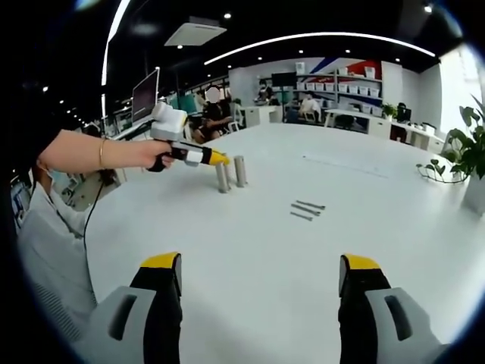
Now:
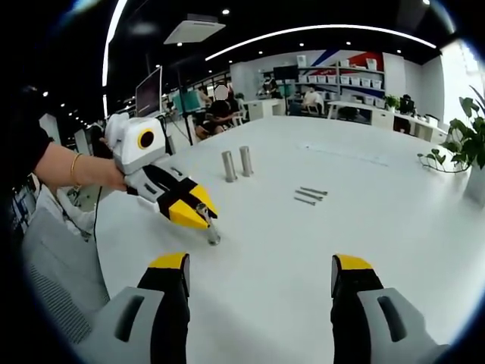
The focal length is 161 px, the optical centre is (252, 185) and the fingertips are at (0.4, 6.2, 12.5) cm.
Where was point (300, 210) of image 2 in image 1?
[297, 224]
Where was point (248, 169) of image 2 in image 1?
[243, 180]
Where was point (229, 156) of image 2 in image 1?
[223, 166]
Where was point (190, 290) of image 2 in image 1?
[182, 290]
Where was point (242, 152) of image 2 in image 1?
[236, 162]
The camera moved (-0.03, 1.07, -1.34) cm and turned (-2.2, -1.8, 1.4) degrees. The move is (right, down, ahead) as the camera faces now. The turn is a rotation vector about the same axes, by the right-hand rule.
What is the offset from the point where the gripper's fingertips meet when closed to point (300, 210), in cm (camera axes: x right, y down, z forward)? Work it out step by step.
Match in image 1: (297, 224)
Lens distortion: small
Corrected for the turn = (297, 224) rotated by (2.2, 1.8, -1.4) degrees = (303, 217)
Disparity in y = 217 - 210 = 7 px, too small to triangulate
Estimated depth ~ 24.5 cm
Right of the camera ~ 7.5 cm
Down from the camera ~ 3.9 cm
Offset = (right, down, depth) - fingertips = (7.5, 3.9, 24.5) - (0.4, 6.2, 12.5) = (7.1, -2.3, 12.0) cm
Would closing now pinch that exact spot? no
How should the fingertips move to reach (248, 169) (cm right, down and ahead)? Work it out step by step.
Match in image 1: (243, 180)
Lens distortion: small
Corrected for the turn = (243, 180) rotated by (2.2, 1.8, -1.4) degrees = (248, 174)
Disparity in y = 174 - 169 = 5 px, too small to triangulate
Estimated depth ~ 35.2 cm
Right of the camera = (x - centre x) * depth / focal length = (248 - 252) * 35.2 / 161 = -0.9 cm
Down from the camera = (y - centre y) * depth / focal length = (169 - 185) * 35.2 / 161 = -3.5 cm
Offset = (right, down, depth) - fingertips = (-0.9, -3.5, 35.2) - (0.4, 6.2, 12.5) = (-1.3, -9.7, 22.7) cm
Would closing now pinch that exact spot? no
